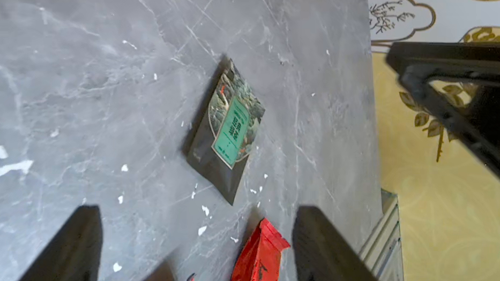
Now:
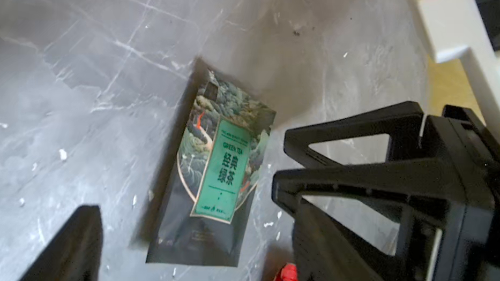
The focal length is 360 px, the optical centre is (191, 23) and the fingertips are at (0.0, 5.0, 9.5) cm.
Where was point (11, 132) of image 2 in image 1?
[137, 52]
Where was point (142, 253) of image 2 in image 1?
[182, 160]
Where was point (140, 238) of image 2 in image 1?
[182, 150]
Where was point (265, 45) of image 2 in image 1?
[261, 62]
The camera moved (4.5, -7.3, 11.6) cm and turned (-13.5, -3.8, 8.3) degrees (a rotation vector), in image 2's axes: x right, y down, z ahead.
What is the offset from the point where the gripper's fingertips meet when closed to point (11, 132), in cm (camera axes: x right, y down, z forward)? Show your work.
In image 1: (137, 52)
Lens distortion: small
Without the rotation = (137, 52) rotated by (13.5, 3.8, -8.3) degrees = (160, -27)
Shift in y = -27 − 132 = -159 px
Pixels from centre = -27 − 23 = -50 px
Depth = (focal length × move down − pixels from centre × move ahead) ÷ shift = (360 × (-7.3) − (-50) × 11.6) ÷ (-159) = (-2628 − (-580)) ÷ (-159) = -2048 ÷ (-159) = 12.9 cm
Right of the camera ≈ -6.5 cm
Down from the camera ≈ 3.7 cm
From the fingertips = (right, down, depth) − fingertips = (-6.5, 3.7, 12.9) − (0.0, 5.0, 9.5) = (-6.5, -1.3, 3.4) cm
Would closing now pinch that exact spot? no
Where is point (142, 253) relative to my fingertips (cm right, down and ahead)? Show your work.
In image 1: (182, 160)
Lens distortion: small
Without the rotation = (182, 160) rotated by (13.5, 3.8, -8.3) degrees = (219, 68)
Shift in y = 68 − 253 = -185 px
Pixels from centre = 68 − 23 = 45 px
Depth = (focal length × move down − pixels from centre × move ahead) ÷ shift = (360 × (-7.3) − 45 × 11.6) ÷ (-185) = (-2628 − 522) ÷ (-185) = -3150 ÷ (-185) = 17.0 cm
Right of the camera ≈ -2.3 cm
Down from the camera ≈ 10.2 cm
From the fingertips = (right, down, depth) − fingertips = (-2.3, 10.2, 17.0) − (0.0, 5.0, 9.5) = (-2.3, 5.2, 7.5) cm
Would closing now pinch that exact spot? no
